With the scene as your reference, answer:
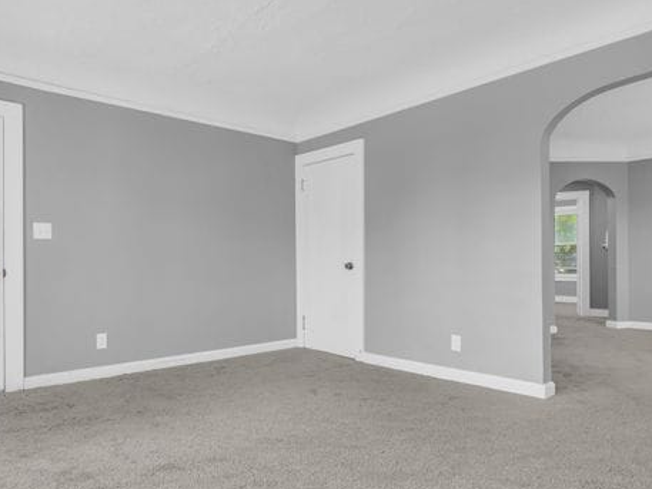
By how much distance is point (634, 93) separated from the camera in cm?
434

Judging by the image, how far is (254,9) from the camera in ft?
9.34

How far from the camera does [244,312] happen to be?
15.2 feet

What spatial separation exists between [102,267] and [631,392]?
4.04 metres

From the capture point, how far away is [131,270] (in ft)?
13.0

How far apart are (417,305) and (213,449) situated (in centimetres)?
211

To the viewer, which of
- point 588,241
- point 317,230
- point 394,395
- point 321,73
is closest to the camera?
point 394,395

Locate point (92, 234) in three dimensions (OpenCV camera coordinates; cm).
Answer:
(-183, -7, 379)

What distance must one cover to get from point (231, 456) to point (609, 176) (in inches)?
251

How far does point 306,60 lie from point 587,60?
6.25ft

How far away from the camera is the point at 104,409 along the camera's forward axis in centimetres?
295

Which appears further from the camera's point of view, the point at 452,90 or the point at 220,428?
the point at 452,90

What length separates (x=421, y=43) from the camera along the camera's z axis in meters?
3.23

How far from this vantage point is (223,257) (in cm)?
450

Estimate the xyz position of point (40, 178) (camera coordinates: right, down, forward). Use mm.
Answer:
(-2086, -476, 3584)

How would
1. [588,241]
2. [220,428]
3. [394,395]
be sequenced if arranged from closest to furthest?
1. [220,428]
2. [394,395]
3. [588,241]

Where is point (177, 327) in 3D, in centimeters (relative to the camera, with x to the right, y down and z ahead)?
(-130, 73, 419)

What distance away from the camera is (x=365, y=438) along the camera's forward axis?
2395 mm

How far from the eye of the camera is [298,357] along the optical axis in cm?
448

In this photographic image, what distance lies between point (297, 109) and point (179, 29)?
1.67m

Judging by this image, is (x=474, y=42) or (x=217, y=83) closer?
(x=474, y=42)

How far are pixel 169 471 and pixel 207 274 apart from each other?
2473mm

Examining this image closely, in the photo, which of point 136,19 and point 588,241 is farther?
point 588,241
